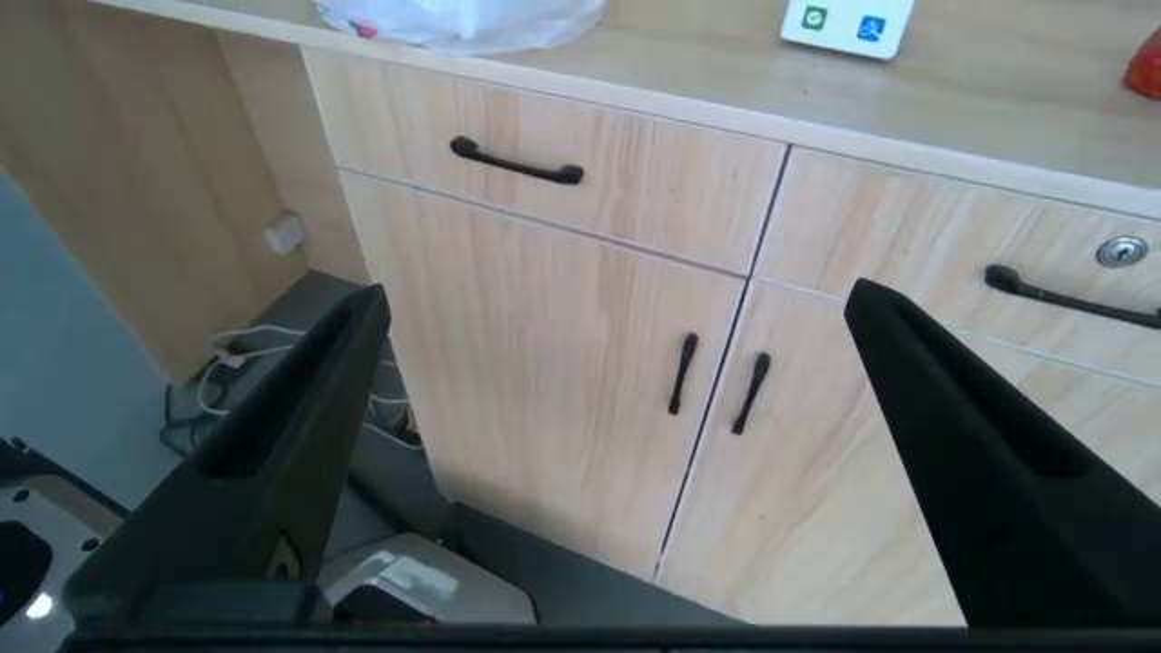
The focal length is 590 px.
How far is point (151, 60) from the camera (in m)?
1.09
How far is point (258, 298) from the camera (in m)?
1.48
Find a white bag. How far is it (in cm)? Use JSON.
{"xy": [465, 28], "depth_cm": 38.0}
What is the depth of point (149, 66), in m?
1.09
